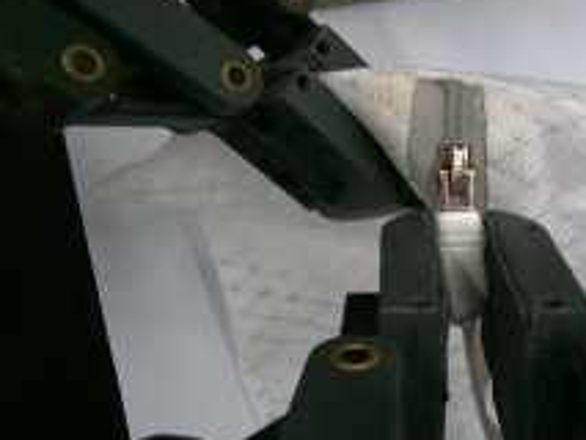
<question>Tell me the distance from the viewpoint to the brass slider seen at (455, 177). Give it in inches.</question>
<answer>About 3.5 in.</answer>
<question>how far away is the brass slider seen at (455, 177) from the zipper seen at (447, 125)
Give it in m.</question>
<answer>About 0.008 m.</answer>
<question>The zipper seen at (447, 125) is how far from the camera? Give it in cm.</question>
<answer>About 8.5 cm.</answer>
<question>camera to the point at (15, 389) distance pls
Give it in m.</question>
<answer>About 0.161 m.</answer>
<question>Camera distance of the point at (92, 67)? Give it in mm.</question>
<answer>About 84 mm.</answer>
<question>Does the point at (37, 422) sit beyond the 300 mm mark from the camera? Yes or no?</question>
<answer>No.</answer>
